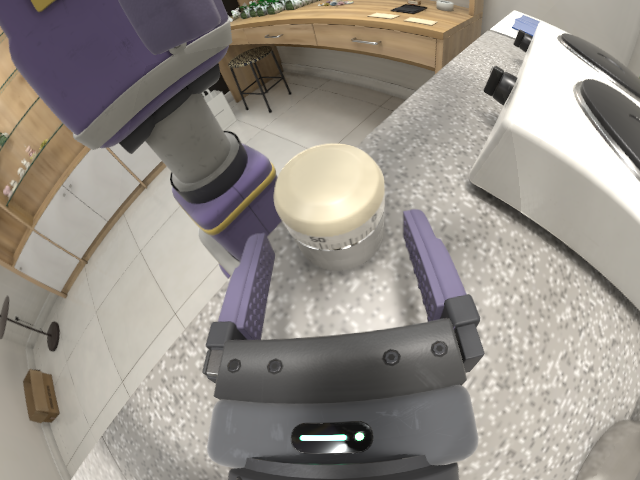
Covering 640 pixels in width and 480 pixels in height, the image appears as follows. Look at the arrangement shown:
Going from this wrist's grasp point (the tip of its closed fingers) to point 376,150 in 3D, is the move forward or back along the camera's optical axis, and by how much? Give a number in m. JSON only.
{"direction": "forward", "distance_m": 0.084}

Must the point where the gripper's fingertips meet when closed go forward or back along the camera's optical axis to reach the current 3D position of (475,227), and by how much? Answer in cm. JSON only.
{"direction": "forward", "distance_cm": 3.2}

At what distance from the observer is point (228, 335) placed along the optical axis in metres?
0.084

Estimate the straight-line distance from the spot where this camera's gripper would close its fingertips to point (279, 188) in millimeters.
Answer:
39

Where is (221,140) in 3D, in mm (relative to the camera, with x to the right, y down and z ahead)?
(-129, -130, 303)

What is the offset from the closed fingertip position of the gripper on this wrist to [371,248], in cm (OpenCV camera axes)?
(2.4, 0.8, 2.5)

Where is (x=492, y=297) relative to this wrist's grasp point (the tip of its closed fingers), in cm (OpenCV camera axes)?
(10.4, 4.0, 0.8)

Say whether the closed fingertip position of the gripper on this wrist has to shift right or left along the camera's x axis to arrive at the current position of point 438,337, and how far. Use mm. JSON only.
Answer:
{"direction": "right", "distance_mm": 24}

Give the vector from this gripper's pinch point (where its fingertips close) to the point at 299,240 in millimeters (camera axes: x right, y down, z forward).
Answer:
(-19, 3, 12)

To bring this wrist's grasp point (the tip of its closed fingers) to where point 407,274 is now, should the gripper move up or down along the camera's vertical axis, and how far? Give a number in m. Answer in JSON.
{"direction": "down", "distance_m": 0.025}

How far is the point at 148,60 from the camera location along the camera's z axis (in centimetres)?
14.9

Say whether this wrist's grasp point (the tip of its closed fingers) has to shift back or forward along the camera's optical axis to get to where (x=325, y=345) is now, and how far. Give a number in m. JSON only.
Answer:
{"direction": "back", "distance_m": 0.063}

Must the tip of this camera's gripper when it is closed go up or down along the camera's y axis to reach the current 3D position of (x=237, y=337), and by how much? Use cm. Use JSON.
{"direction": "down", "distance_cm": 4.0}

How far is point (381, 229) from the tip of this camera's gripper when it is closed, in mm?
38

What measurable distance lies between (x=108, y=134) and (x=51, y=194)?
6.480ft

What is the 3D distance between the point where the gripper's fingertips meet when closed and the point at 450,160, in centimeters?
13.8

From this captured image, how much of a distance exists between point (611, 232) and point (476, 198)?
11.1cm

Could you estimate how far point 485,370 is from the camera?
4.67 inches

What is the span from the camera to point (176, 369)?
0.157 m

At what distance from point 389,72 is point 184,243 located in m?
1.744
